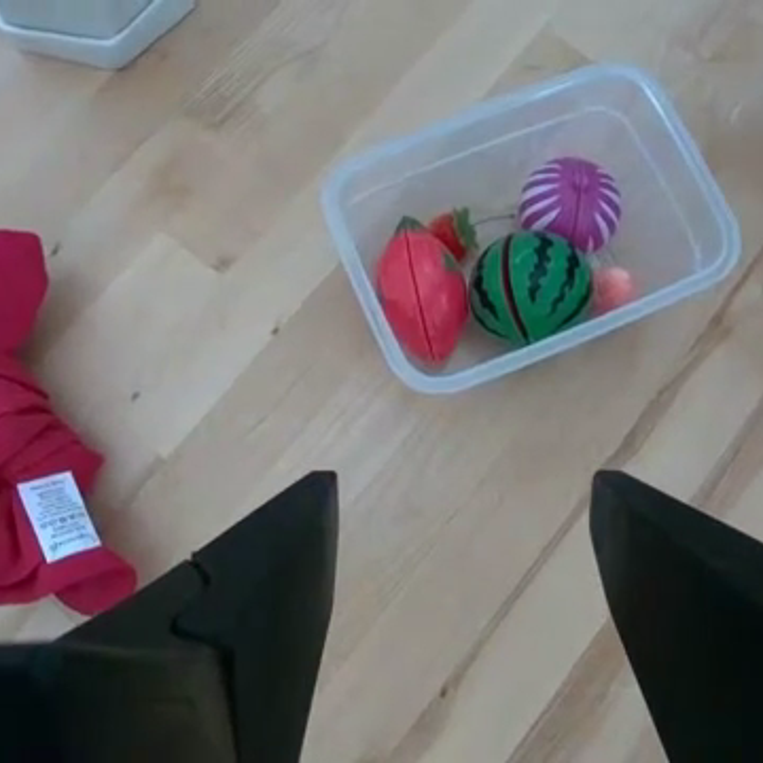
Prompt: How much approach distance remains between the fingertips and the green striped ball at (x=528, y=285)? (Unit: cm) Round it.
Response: around 23 cm

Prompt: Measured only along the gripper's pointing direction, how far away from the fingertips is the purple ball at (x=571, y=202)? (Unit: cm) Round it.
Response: around 28 cm

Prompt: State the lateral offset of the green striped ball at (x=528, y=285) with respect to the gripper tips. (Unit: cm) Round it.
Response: 5 cm to the right

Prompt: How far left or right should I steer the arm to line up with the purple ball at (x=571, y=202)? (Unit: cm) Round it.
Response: 7 cm to the right

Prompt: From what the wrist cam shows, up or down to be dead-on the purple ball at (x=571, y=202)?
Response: up

